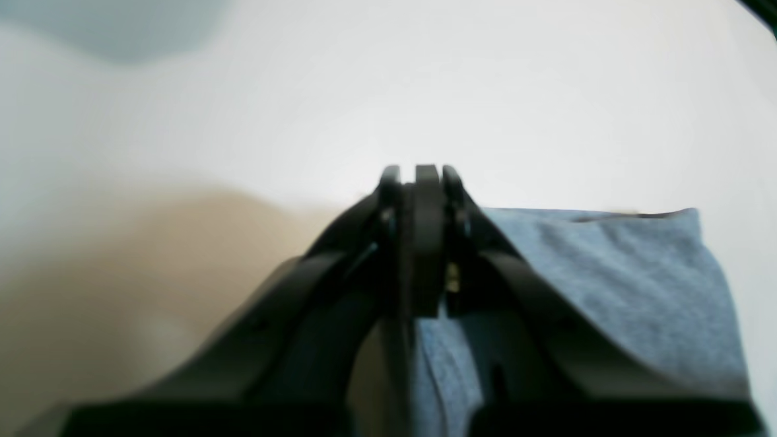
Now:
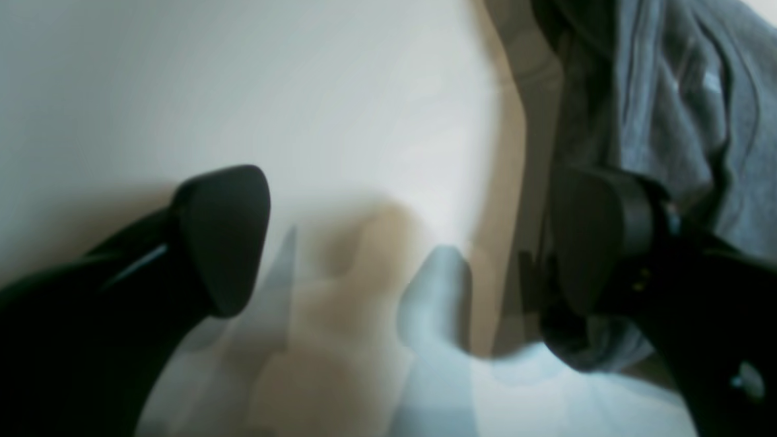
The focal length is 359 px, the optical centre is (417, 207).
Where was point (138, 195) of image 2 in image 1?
out of view
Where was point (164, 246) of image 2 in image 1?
on the gripper
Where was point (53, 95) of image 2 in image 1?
out of view
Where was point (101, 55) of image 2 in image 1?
out of view
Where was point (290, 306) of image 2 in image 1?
out of view
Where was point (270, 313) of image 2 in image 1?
out of view
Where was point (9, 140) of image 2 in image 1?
out of view
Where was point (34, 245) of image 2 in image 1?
out of view
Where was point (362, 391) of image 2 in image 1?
out of view
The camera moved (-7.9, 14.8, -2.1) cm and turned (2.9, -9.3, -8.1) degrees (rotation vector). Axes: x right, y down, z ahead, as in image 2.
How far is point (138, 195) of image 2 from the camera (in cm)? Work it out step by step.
Same point in image 1: out of view, so can't triangulate
Depth by eye ≈ 13.4 cm
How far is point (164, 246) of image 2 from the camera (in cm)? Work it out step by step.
Same point in image 1: it moves with the camera, so can't triangulate
Depth by eye ≈ 6.0 cm
